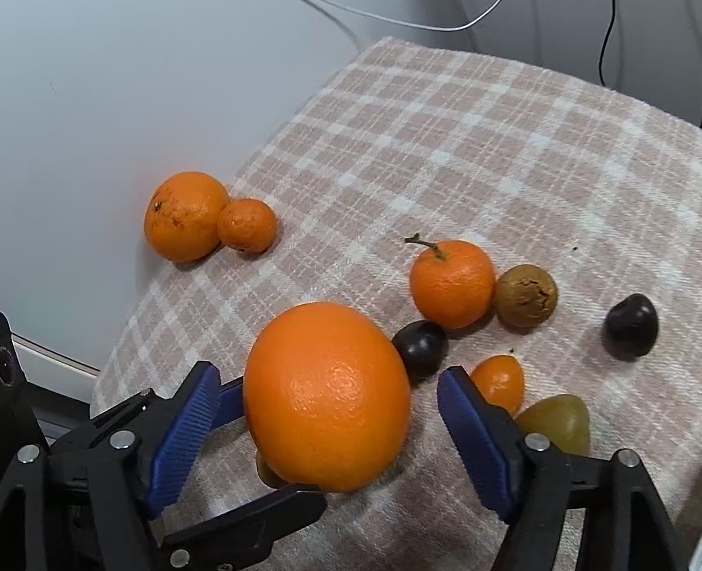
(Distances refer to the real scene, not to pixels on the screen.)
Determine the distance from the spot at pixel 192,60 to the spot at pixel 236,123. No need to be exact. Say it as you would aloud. Seventy-two millimetres
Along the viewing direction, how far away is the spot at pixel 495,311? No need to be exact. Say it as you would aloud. One hundred forty-seven millimetres
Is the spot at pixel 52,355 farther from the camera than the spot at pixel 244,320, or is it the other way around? The spot at pixel 52,355
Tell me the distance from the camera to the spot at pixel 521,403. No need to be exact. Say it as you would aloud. One hundred sixteen millimetres
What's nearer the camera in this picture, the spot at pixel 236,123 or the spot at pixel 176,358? The spot at pixel 176,358
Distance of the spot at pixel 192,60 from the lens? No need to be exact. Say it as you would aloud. Two hundred nineteen millimetres
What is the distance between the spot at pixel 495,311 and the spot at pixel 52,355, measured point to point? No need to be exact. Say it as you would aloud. Three hundred seventy-six millimetres
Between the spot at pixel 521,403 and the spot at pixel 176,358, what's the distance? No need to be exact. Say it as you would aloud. Two hundred fourteen millimetres
